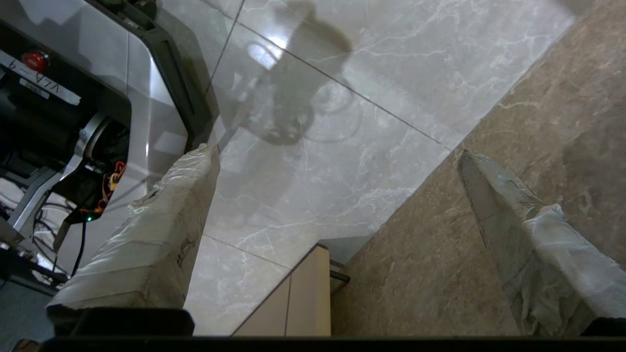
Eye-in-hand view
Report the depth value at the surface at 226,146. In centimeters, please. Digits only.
77.0
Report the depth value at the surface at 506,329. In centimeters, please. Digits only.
45.8
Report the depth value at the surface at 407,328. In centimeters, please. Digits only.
64.8
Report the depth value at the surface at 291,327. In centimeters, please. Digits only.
85.5
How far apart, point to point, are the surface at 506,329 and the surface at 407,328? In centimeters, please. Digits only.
22.8
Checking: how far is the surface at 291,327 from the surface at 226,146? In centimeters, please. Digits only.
51.6
